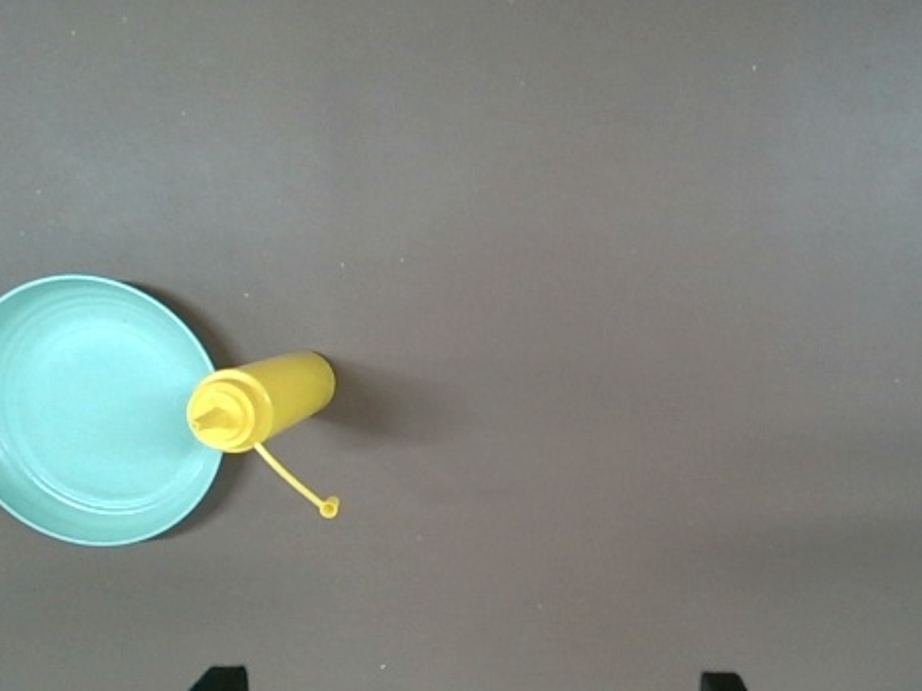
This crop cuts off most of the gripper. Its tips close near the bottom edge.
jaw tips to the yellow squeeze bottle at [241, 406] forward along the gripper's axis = 26 centimetres
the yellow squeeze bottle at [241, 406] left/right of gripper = Left
